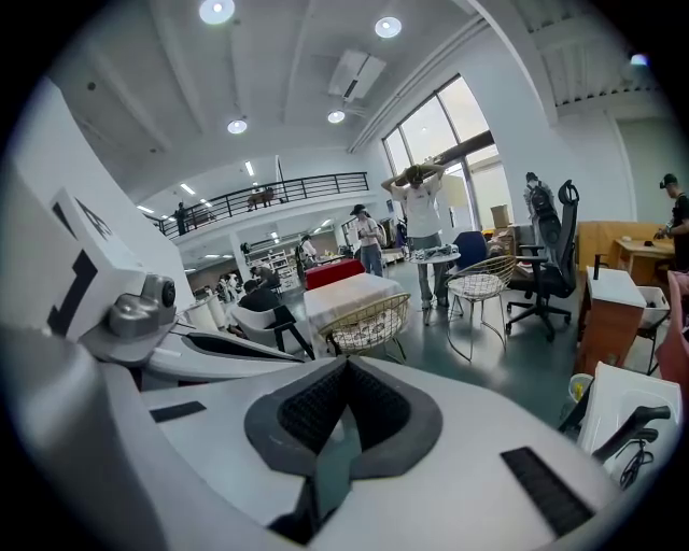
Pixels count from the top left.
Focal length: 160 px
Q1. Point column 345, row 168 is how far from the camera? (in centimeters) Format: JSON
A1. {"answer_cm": 534.6}

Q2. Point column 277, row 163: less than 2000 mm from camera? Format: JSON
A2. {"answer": false}

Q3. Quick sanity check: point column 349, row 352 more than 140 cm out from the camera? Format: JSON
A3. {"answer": false}

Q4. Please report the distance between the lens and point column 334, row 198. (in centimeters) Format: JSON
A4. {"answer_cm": 516.4}

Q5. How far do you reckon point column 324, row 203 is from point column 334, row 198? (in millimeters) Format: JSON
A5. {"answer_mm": 395}

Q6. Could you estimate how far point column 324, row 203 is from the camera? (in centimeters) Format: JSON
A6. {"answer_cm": 508.4}

